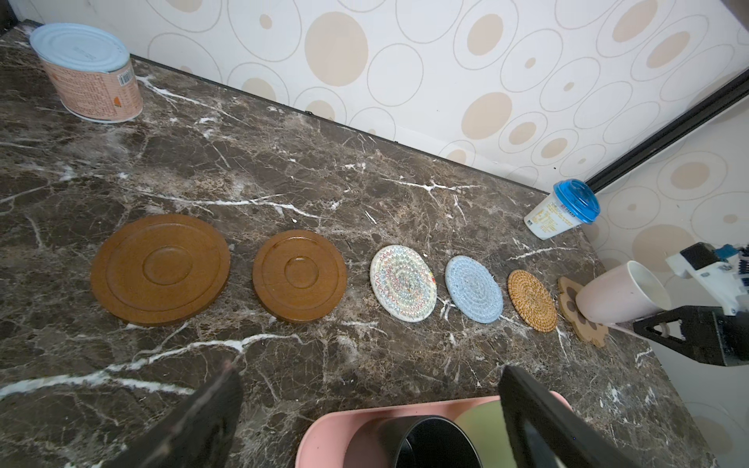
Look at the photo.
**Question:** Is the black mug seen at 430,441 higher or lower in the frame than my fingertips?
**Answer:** Lower.

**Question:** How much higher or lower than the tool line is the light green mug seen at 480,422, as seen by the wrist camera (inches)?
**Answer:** 7.5 inches down.

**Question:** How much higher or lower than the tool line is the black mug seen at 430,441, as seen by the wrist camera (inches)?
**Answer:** 6.6 inches down.

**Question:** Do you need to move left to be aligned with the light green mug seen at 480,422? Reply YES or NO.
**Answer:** NO.

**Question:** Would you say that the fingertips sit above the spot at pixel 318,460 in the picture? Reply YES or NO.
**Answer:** YES.

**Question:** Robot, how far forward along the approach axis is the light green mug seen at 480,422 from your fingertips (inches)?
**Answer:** ~3.7 inches.

